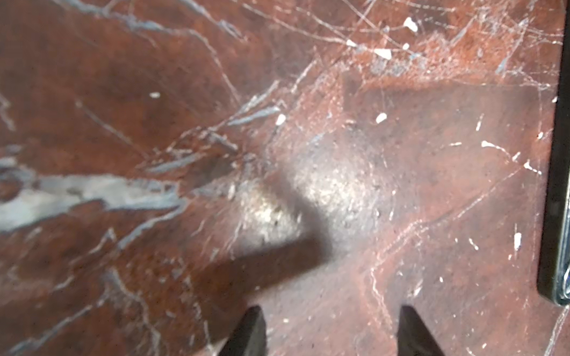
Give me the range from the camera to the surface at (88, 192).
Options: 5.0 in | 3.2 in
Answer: 3.2 in
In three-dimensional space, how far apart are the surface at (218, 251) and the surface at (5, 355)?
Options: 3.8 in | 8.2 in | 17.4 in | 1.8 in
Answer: 1.8 in
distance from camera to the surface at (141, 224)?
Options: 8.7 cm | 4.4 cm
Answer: 8.7 cm
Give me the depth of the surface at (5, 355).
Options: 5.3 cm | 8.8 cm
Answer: 8.8 cm
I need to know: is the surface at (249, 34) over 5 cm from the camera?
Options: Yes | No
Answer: Yes
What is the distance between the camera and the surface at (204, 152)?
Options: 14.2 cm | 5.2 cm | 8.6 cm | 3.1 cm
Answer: 8.6 cm
